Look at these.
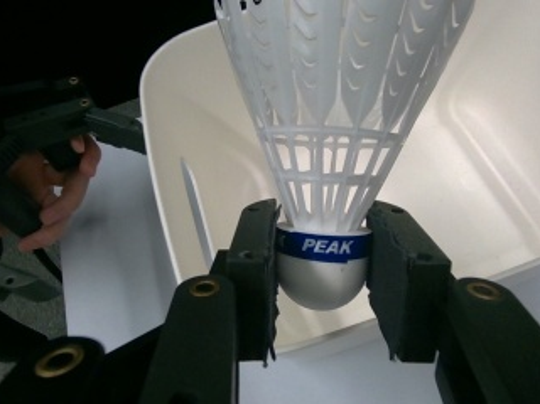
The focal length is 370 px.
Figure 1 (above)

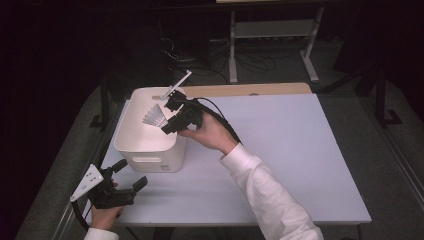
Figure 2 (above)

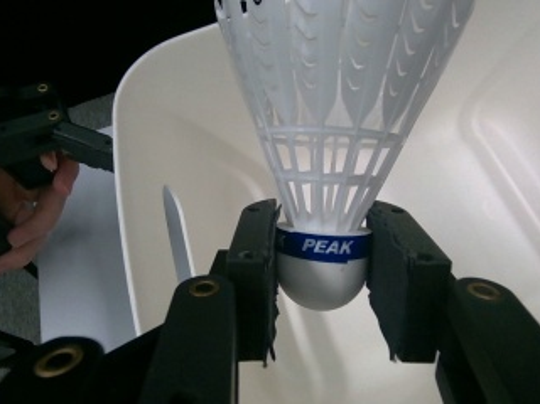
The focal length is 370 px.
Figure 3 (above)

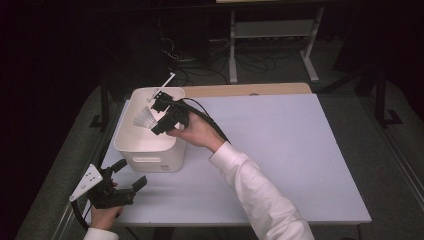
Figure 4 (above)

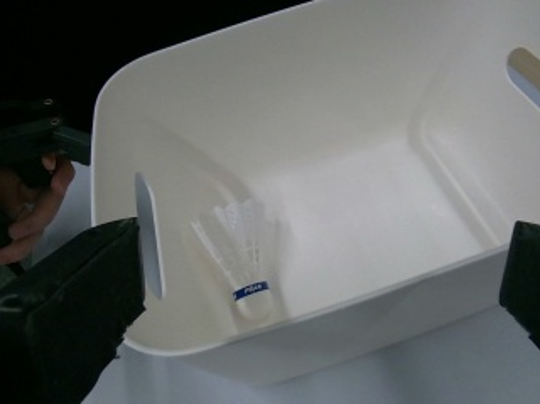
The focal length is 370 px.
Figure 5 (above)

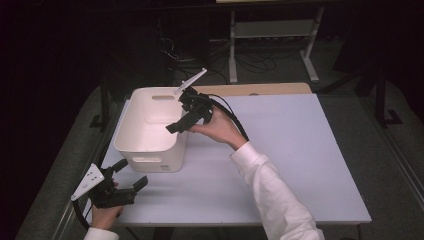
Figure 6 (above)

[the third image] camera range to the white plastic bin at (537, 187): 26.1cm.
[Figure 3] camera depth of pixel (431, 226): 26.6cm.
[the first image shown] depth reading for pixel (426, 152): 31.6cm.
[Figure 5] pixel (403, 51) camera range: 27.4cm.
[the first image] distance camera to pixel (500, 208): 28.4cm.
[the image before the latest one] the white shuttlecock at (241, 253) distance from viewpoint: 29.3cm.
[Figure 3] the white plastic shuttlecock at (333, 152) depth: 6.7cm.
